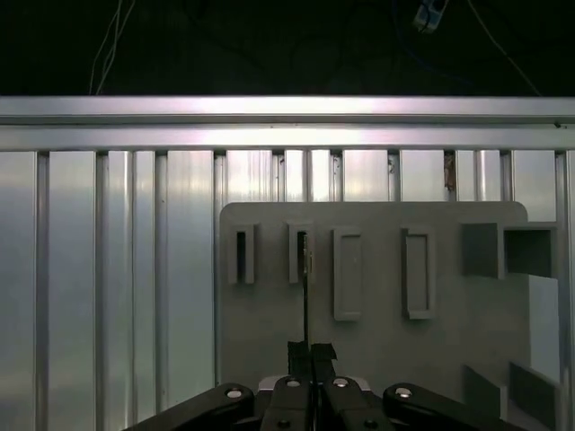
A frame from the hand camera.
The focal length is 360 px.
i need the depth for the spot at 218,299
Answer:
The camera is 23.9cm from the spot at 218,299.
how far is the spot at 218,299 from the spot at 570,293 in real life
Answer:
Straight line: 24.4cm.
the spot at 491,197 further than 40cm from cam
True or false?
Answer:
False
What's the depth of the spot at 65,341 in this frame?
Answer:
The spot at 65,341 sits about 23.6cm away.
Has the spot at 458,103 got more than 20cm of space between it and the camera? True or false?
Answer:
True
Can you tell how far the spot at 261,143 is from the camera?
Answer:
24.4cm or so.
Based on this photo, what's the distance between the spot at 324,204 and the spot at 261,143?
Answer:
Somewhere around 6.0cm.
